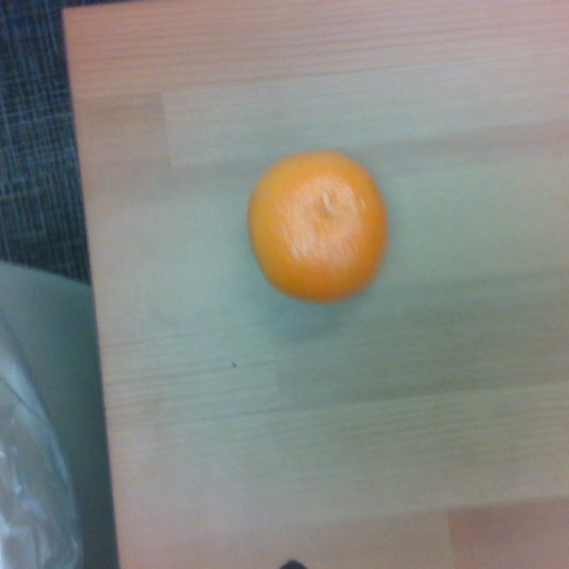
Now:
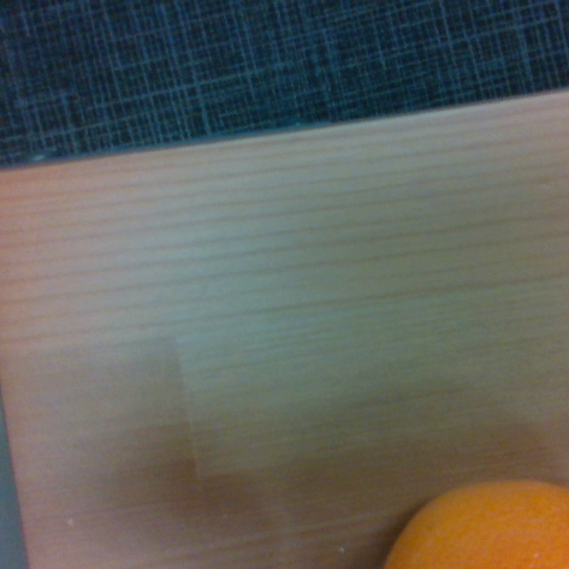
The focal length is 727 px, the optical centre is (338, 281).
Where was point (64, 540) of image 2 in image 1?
[103, 193]
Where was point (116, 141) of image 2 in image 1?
hidden
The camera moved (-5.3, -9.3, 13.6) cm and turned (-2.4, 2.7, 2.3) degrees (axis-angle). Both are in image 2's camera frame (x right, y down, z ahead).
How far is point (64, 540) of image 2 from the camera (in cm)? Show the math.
Match in image 1: (103, 193)
Lens distortion: small
Corrected for the turn = (103, 193) rotated by (2.4, -2.7, -2.3) degrees = (59, 171)
Disparity in y = 171 - 540 = -369 px
Pixels from centre = 171 - 281 = -110 px
Depth = (focal length * move down - pixels from centre * move ahead) / disparity = (727 * (-9.3) - (-110) * 13.6) / (-369) = (-6761.1 - (-1496)) / (-369) = -5265.1 / (-369) = 14.3 cm
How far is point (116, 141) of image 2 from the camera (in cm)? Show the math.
Match in image 1: hidden, so can't triangulate
Estimated depth ~ 51.8 cm
